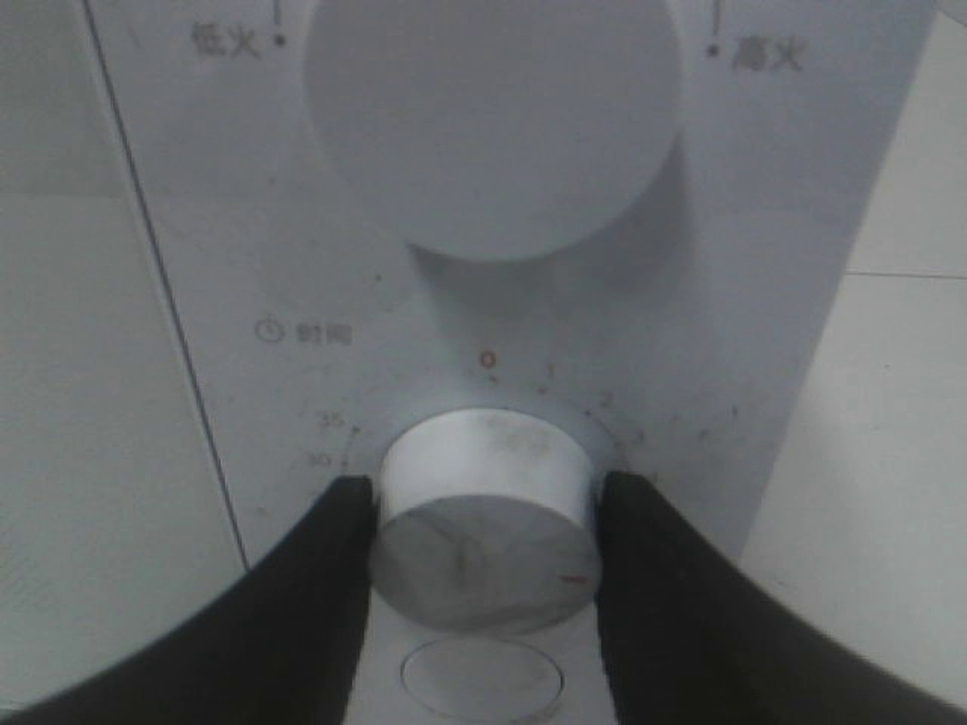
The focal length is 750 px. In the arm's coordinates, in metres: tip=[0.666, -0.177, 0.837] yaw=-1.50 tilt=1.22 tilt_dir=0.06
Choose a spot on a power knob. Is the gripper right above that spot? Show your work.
Power knob: at (493, 120)
Where the gripper would land: (484, 529)
Error right in the picture ≈ -0.002 m
Error up in the picture ≈ -0.001 m
Picture right, in the arm's axes = (cos(yaw), sin(yaw)) = (cos(-1.50), sin(-1.50)) = (0.071, -0.997)
Picture up, in the arm's axes = (-sin(yaw), cos(yaw)) = (0.997, 0.071)
Move = error right × picture right + error up × picture up = -0.002 × (0.071, -0.997) + (-0.001) × (0.997, 0.071) = (-0.001, 0.002) m
New position = tip + move = (0.666, -0.177) + (-0.001, 0.002) = (0.665, -0.175) m
Length of the move = √((-0.001)² + 0.002²) = 0.002 m
Lined up (within 0.02 m)? 0.002 < 0.02, so yes
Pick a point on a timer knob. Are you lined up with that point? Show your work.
Timer knob: at (479, 529)
Where the gripper would land: (484, 529)
Error right in the picture ≈ -0.001 m
Error up in the picture ≈ -0.006 m
Picture right, in the arm's axes = (cos(yaw), sin(yaw)) = (cos(-1.50), sin(-1.50)) = (0.071, -0.997)
Picture up, in the arm's axes = (-sin(yaw), cos(yaw)) = (0.997, 0.071)
Move = error right × picture right + error up × picture up = -0.001 × (0.071, -0.997) + (-0.006) × (0.997, 0.071) = (-0.006, 0.001) m
New position = tip + move = (0.666, -0.177) + (-0.006, 0.001) = (0.660, -0.176) m
Length of the move = √((-0.006)² + 0.001²) = 0.006 m
Lined up (within 0.02 m)? 0.006 < 0.02, so yes
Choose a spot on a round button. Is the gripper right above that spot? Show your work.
Round button: at (479, 675)
Where the gripper would land: (484, 529)
Error right in the picture ≈ 0.001 m
Error up in the picture ≈ 0.006 m (as if seen from straight overhead; perspective puts the point's pixel below the landing spot)
Picture right, in the arm's axes = (cos(yaw), sin(yaw)) = (cos(-1.50), sin(-1.50)) = (0.071, -0.997)
Picture up, in the arm's axes = (-sin(yaw), cos(yaw)) = (0.997, 0.071)
Move = error right × picture right + error up × picture up = 0.001 × (0.071, -0.997) + 0.006 × (0.997, 0.071) = (0.006, -0.001) m
New position = tip + move = (0.666, -0.177) + (0.006, -0.001) = (0.672, -0.178) m
Length of the move = √(0.006² + (-0.001)²) = 0.006 m
Lined up (within 0.02 m)? 0.006 < 0.02, so yes
